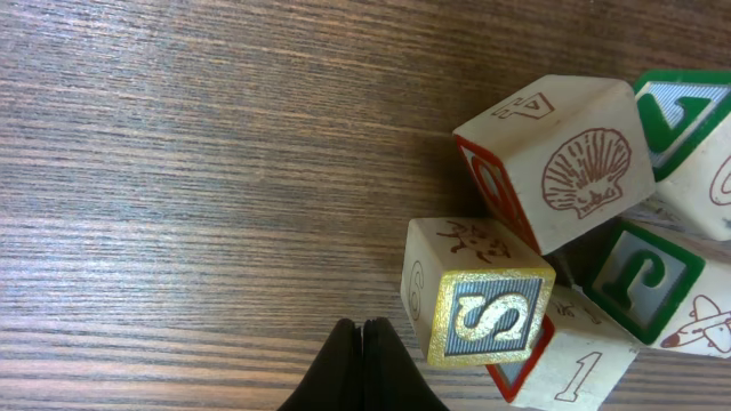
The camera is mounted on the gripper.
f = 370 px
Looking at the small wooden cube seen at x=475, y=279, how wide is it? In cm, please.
I'd estimate 4.2 centimetres.
